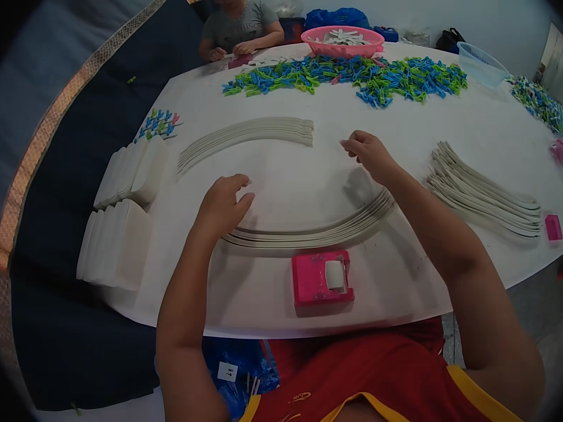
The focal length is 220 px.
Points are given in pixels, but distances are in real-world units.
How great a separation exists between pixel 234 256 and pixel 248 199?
0.430 feet

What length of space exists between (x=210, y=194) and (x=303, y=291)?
0.803 feet

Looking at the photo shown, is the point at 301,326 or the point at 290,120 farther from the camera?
the point at 290,120

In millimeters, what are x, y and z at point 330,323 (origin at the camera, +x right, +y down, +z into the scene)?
(93, 216, 367)

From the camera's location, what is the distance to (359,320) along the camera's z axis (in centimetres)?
35.9

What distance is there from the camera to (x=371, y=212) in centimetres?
42.4

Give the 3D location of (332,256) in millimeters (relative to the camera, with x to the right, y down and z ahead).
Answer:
(95, 85, 387)

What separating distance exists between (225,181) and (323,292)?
276 millimetres

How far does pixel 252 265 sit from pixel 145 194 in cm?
40.2

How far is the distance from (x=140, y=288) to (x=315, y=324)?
1.500ft

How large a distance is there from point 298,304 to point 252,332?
0.387 feet

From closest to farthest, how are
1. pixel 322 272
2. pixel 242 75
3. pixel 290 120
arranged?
1. pixel 322 272
2. pixel 290 120
3. pixel 242 75

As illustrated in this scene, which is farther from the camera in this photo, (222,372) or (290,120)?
(222,372)

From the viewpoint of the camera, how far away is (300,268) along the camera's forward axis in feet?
1.263

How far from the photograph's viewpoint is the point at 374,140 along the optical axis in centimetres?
38.5

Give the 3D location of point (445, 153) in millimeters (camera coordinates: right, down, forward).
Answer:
(437, -157, 440)

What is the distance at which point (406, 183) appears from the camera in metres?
0.344

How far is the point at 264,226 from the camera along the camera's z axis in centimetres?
46.6

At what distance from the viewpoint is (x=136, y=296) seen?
0.454m

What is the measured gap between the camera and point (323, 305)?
14.86 inches

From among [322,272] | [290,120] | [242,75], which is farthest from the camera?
[242,75]

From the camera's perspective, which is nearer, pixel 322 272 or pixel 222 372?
pixel 322 272

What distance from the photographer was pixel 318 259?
1.271 ft
